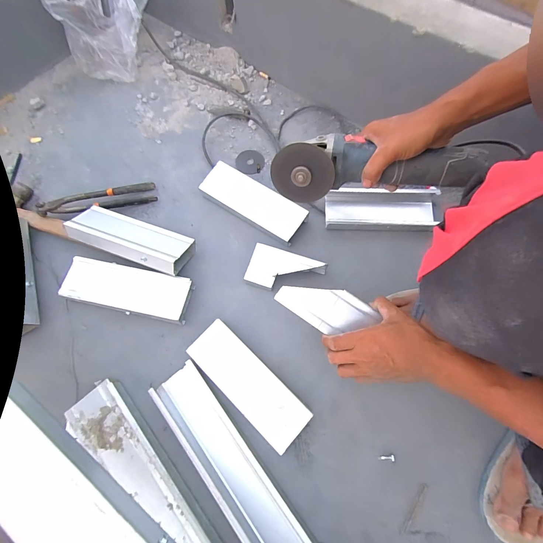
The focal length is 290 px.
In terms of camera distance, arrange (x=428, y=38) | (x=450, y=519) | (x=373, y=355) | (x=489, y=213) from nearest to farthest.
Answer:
1. (x=489, y=213)
2. (x=373, y=355)
3. (x=450, y=519)
4. (x=428, y=38)

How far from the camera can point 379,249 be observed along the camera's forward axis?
570 millimetres

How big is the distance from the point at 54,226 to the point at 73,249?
0.061m

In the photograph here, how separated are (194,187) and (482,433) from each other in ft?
2.264

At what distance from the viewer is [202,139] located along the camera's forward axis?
674 mm

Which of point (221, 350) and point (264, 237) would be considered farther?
point (264, 237)

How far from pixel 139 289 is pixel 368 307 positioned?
0.393 metres

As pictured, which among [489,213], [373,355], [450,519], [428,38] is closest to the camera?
[489,213]

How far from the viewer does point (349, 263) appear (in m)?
0.566

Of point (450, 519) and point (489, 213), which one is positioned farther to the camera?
point (450, 519)

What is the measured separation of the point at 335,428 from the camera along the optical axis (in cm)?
46.0

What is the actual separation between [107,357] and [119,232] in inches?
8.87

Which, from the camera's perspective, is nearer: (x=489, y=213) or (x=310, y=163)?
(x=489, y=213)

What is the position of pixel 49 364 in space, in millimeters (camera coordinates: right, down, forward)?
(-389, 163, 506)

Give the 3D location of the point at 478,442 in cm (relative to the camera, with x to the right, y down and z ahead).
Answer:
(32.5, 26.8, 45.3)

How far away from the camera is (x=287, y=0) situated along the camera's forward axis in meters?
0.565

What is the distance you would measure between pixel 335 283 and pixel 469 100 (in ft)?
1.078

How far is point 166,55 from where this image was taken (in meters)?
0.764

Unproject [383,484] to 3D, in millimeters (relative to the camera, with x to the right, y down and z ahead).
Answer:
(170, 322, 438)

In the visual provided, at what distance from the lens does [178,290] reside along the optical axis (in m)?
0.511

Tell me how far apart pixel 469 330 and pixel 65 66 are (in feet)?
3.367

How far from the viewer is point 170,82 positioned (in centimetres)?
74.5

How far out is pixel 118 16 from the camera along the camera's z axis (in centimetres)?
66.2
